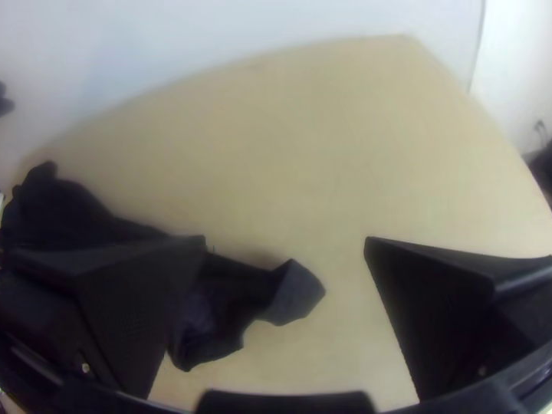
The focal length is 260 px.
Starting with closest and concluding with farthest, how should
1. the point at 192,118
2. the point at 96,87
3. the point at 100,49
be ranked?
1. the point at 192,118
2. the point at 100,49
3. the point at 96,87

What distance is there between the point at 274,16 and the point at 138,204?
471mm

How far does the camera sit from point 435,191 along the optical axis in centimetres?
22.3

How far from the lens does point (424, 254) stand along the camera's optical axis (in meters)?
0.07

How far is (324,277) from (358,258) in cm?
3.3

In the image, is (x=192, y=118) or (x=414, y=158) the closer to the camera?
(x=414, y=158)

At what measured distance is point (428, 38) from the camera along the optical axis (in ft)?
1.60

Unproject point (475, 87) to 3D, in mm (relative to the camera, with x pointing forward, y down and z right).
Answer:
(605, -367, 650)

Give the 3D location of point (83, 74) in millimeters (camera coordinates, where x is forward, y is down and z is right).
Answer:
(512, -340, -539)

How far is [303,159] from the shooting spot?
28.4cm

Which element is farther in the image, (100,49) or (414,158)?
(100,49)

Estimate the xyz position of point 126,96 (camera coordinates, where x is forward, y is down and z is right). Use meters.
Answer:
(0.598, -0.293, -0.422)

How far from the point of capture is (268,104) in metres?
0.35

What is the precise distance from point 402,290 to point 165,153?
35.7cm

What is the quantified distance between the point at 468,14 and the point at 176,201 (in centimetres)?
79.0

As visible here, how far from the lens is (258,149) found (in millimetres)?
308

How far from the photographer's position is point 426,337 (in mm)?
63

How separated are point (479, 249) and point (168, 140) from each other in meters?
0.42

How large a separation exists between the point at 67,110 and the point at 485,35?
1.29m

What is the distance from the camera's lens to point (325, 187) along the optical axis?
259mm

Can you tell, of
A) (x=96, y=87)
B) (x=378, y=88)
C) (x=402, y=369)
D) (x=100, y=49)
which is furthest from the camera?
(x=96, y=87)

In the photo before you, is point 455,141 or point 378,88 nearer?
point 455,141

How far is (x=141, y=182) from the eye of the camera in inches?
13.15
